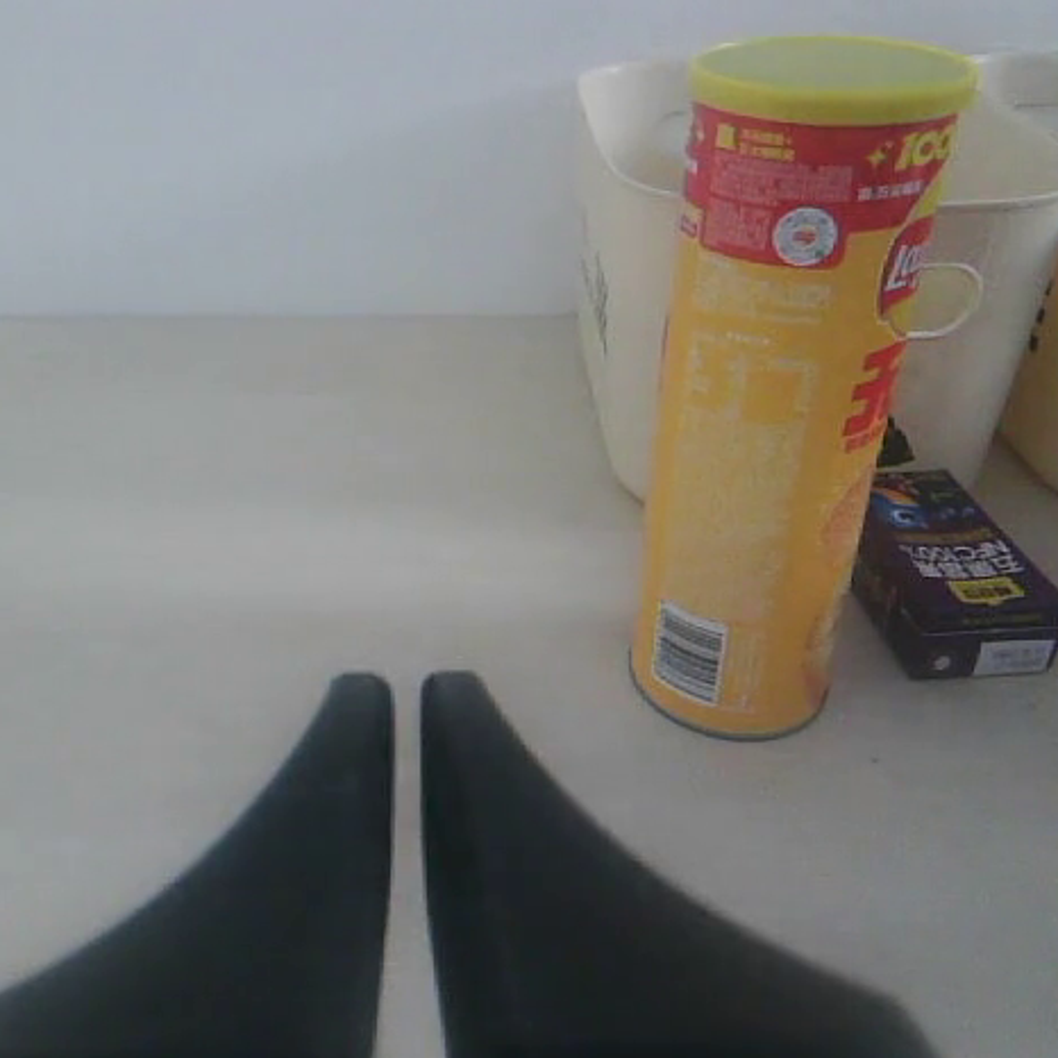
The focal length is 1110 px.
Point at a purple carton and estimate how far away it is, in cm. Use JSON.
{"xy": [963, 607], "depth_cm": 36.9}
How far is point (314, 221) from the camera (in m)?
0.65
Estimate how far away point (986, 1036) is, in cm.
27.9
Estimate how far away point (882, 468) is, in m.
0.45
